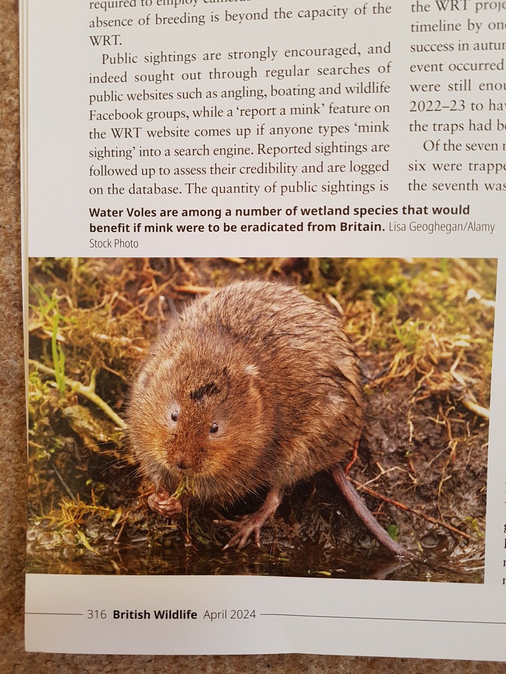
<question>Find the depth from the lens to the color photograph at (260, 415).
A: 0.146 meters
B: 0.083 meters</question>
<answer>A</answer>
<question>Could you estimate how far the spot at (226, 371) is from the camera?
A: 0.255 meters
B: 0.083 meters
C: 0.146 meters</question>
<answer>C</answer>
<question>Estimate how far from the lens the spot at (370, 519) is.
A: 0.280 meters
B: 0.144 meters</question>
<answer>B</answer>
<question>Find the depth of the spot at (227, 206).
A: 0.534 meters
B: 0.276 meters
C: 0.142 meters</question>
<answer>C</answer>
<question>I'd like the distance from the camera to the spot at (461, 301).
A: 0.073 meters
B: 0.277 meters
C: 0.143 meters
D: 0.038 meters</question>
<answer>C</answer>
